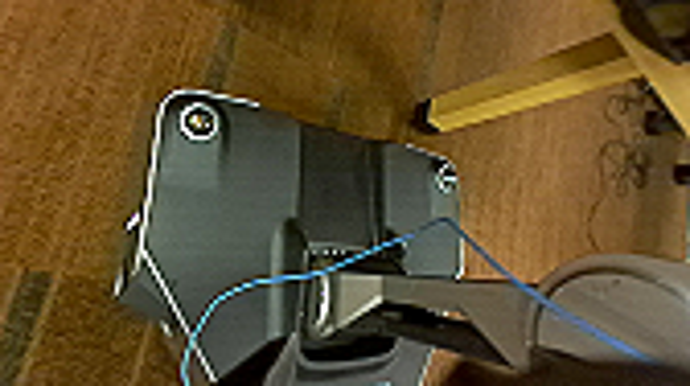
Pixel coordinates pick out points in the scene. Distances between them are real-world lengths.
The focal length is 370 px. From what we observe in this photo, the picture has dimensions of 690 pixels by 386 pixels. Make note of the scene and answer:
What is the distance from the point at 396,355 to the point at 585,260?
44.6 centimetres

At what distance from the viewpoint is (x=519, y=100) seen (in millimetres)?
945

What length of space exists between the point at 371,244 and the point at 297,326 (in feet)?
0.773

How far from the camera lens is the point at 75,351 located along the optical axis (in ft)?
2.284

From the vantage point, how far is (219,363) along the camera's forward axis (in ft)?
1.753

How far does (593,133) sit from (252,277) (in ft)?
6.262

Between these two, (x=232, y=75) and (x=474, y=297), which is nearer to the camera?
(x=474, y=297)

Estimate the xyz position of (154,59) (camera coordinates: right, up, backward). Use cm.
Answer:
(-40.9, 28.8, -79.9)

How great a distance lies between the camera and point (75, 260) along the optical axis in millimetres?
705

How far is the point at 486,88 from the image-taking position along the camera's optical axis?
3.270 feet

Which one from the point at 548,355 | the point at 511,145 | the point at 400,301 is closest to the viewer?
the point at 548,355

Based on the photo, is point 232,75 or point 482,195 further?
point 482,195

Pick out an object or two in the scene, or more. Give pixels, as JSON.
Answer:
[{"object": "blue cable", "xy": [248, 285]}]

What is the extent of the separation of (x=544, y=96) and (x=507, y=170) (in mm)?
583

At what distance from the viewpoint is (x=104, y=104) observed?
748 mm

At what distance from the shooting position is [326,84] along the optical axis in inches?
40.68

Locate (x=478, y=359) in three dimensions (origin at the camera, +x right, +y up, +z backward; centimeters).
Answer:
(13.3, -16.6, -37.2)

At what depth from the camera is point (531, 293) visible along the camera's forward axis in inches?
12.53
